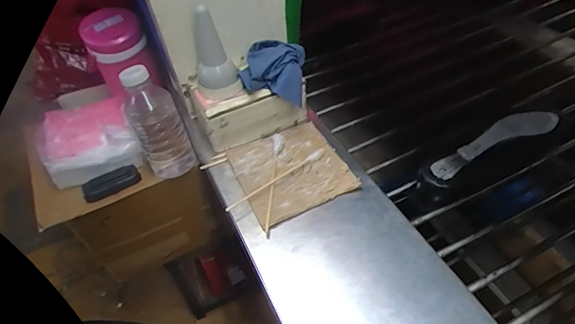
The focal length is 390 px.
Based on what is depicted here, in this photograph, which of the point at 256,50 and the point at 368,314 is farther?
the point at 256,50

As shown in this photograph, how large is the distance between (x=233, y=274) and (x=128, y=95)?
0.764 metres

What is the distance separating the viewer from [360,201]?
61.9 centimetres

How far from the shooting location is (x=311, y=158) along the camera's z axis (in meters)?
0.676

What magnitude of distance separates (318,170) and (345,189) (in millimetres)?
60

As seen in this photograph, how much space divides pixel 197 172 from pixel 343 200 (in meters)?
0.345

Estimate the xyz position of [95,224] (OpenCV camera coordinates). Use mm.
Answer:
(-394, 129, 794)

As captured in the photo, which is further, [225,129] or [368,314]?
[225,129]

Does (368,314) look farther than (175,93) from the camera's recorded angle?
No

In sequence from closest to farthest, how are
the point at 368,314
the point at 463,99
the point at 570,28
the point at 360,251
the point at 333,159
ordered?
1. the point at 368,314
2. the point at 360,251
3. the point at 333,159
4. the point at 463,99
5. the point at 570,28

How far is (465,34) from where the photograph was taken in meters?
1.035

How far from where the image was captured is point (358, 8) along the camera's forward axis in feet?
2.901

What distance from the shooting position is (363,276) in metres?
0.536

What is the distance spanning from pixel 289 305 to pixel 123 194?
43.2cm

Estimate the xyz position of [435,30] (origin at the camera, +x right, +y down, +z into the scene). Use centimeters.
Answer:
(39.8, -35.4, 104.0)

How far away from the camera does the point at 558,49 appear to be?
1.137 m

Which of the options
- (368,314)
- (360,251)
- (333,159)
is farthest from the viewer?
(333,159)

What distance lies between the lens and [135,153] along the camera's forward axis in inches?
31.58

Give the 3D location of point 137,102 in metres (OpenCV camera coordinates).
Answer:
(-0.266, -0.105, 0.683)

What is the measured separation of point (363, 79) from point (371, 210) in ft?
1.428

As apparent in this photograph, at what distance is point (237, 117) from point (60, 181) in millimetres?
388

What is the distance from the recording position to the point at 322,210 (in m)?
0.618

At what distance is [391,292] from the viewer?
517mm
